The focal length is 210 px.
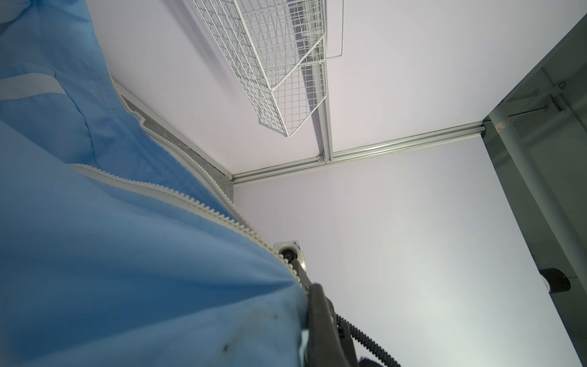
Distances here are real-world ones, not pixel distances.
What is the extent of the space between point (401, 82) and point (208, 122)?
1.661 feet

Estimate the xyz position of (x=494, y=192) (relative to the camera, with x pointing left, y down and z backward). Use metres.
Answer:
(-0.656, 0.036, -0.684)

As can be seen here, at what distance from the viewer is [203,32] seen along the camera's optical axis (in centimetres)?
36.0

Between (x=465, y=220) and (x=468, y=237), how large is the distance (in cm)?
5.2

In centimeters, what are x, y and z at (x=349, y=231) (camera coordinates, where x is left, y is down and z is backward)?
(-18.6, 16.9, -73.0)

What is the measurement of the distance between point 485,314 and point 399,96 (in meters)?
0.649

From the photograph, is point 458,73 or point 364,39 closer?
point 364,39

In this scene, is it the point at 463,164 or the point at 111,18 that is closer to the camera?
the point at 111,18

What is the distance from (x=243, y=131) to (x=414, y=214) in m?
0.621

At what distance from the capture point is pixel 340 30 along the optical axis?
373 mm

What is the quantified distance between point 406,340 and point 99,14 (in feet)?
3.230

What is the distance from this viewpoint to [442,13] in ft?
1.236

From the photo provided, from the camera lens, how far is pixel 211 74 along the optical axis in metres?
0.431

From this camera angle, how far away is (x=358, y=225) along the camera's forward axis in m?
0.731

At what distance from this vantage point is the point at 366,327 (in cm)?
64.8

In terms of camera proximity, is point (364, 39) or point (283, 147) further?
point (283, 147)

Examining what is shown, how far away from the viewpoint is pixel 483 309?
0.610 m

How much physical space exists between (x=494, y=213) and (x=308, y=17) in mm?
790

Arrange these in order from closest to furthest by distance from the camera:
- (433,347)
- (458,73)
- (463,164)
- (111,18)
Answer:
(111,18)
(458,73)
(433,347)
(463,164)

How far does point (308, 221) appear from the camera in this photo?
30.09 inches

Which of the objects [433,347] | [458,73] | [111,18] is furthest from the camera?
[433,347]

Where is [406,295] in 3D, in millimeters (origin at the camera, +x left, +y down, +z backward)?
(-346, 340, -652)

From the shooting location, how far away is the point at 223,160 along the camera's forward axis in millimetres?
735
